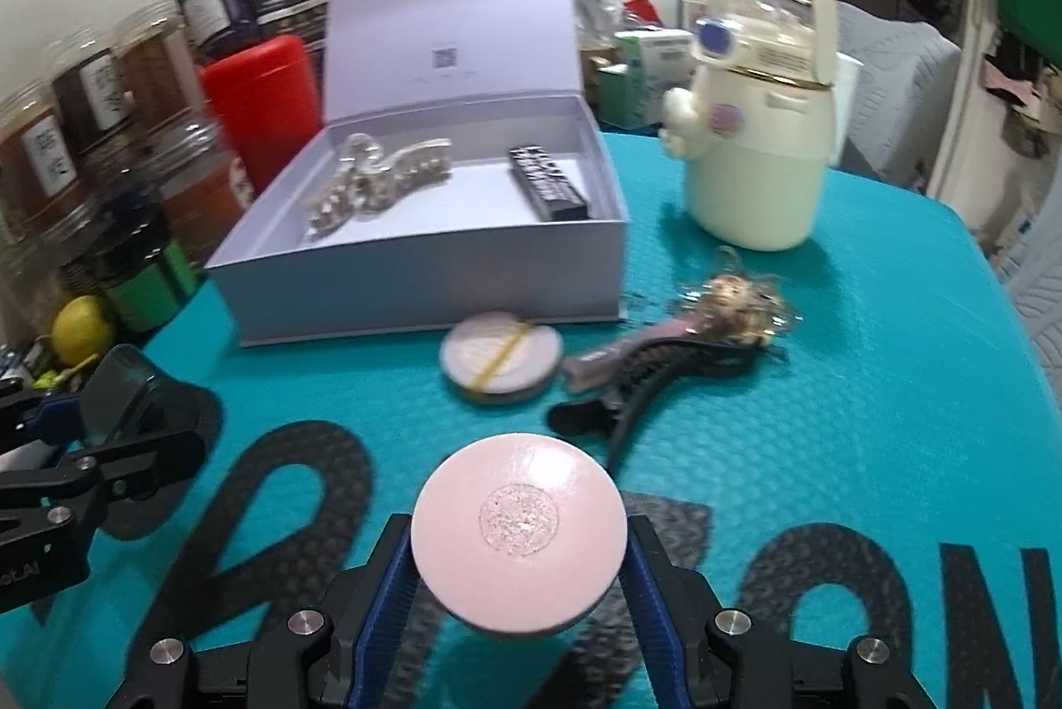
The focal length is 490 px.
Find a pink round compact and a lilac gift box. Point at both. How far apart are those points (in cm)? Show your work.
Pink round compact: pixel (518, 529), depth ≈ 10.6 cm
Lilac gift box: pixel (451, 16), depth ≈ 32.8 cm
Offset in the image plane ≈ 35.8 cm
Depth offset = 32.8 − 10.6 = 22.2 cm
Straight-line distance = √(offset in the image plane² + depth offset²) = √(35.8² + 22.2²) = 42.1 cm
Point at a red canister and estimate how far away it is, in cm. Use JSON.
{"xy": [265, 96], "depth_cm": 30.1}
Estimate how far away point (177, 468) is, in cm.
13.7
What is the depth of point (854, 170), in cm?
40.3
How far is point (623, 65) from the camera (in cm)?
39.3
